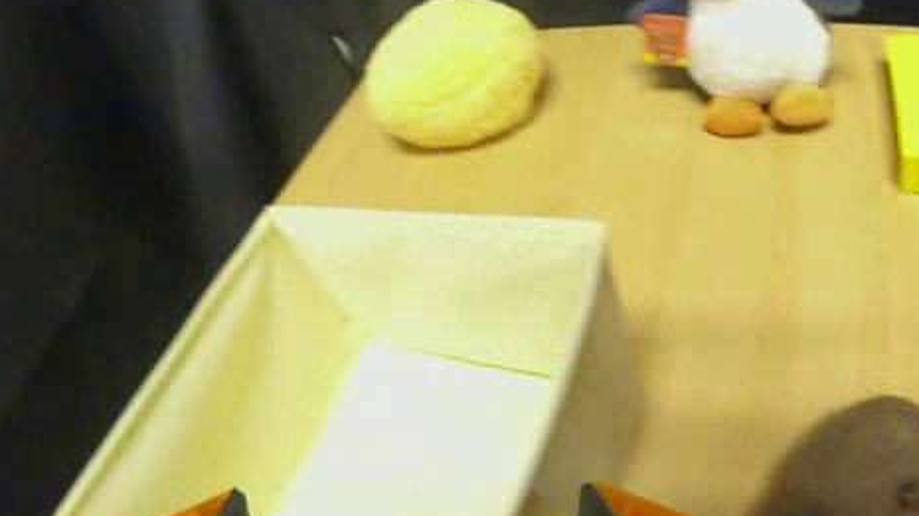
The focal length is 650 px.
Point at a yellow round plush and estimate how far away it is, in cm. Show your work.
Position in the image: (455, 72)
Endpoints: (364, 73), (546, 73)
Span in pixels = 546 - 364 = 182 px
Actual span: about 16.0 cm
Depth = focal length * actual span / span in pixels = 650 * 16.0 / 182 = 57.1 cm
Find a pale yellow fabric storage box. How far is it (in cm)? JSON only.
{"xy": [510, 283], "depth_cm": 30.2}
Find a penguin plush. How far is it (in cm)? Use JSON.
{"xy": [748, 10], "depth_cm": 41.7}
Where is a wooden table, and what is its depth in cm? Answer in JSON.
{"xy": [906, 329], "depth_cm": 31.1}
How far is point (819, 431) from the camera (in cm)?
29.7
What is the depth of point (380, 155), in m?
0.643
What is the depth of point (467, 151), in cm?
59.8
